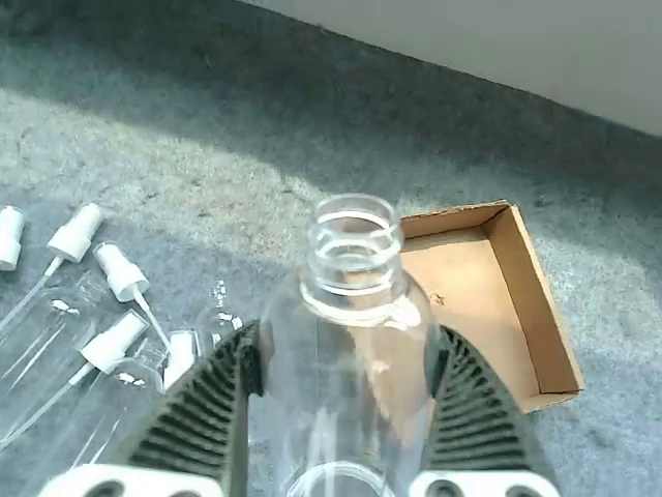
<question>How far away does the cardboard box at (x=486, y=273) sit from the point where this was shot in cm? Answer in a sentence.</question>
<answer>The image puts the cardboard box at (x=486, y=273) at a depth of 39.9 cm.</answer>
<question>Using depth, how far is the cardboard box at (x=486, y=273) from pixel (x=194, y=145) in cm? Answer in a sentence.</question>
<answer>distance from the cardboard box at (x=486, y=273) to pixel (x=194, y=145) is roughly 26.7 cm</answer>
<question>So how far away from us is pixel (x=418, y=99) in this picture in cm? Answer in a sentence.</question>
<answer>The estimated depth of pixel (x=418, y=99) from the camera is 44.5 cm.</answer>
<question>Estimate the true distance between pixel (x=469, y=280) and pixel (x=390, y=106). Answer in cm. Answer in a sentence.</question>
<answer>distance from pixel (x=469, y=280) to pixel (x=390, y=106) is roughly 17.7 cm</answer>
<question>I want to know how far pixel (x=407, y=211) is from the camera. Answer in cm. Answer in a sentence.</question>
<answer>Pixel (x=407, y=211) is at a depth of 40.5 cm.</answer>
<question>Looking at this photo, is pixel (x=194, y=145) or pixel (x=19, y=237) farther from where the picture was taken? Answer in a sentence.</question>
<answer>Of the two, pixel (x=194, y=145) and pixel (x=19, y=237), the farther is pixel (x=194, y=145).</answer>
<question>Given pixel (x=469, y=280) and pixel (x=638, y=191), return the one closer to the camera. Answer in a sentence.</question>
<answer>Out of pixel (x=469, y=280) and pixel (x=638, y=191), closest to the camera is pixel (x=469, y=280).</answer>
